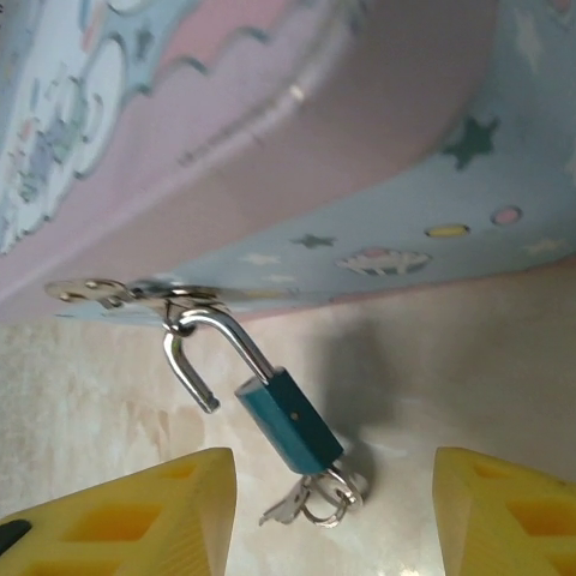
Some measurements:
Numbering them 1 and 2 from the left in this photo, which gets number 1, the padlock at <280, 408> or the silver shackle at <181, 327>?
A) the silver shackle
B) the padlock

A) the silver shackle

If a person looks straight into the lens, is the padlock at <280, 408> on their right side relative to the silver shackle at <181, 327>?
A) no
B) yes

A) no

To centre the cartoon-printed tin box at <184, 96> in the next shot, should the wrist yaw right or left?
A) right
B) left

B) left

